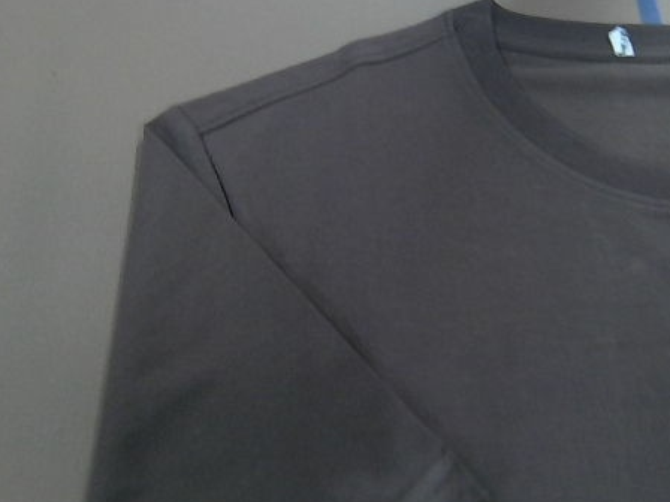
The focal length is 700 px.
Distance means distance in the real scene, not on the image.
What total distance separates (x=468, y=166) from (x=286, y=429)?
13.0 centimetres

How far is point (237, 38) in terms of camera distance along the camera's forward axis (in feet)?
1.042

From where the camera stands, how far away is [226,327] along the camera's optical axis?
0.857ft

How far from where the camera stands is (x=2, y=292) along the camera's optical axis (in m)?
0.266

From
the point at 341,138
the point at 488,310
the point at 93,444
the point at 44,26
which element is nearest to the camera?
the point at 93,444

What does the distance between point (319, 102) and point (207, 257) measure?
0.086m

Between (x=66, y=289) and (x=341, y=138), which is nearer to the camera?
(x=66, y=289)

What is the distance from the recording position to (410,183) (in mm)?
287

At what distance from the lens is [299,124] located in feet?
0.979

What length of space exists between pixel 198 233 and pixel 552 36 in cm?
18.8

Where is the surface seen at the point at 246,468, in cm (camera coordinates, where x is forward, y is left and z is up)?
(24.1, 3.0, -7.3)

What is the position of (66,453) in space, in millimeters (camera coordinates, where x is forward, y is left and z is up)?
(243, 90, -68)

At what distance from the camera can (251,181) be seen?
11.30 inches

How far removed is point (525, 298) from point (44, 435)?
18.0 cm

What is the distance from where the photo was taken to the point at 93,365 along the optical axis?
0.256m

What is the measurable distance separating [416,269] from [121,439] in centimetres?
12.2

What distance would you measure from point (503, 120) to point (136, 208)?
159 millimetres

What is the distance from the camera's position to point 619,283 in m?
0.270

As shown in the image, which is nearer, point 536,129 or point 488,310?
point 488,310

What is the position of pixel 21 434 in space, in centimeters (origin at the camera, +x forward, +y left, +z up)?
(24.6, 10.6, -6.2)

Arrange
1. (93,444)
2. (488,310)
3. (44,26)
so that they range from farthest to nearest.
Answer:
(44,26)
(488,310)
(93,444)

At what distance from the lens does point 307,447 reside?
24.4cm

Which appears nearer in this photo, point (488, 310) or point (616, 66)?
point (488, 310)
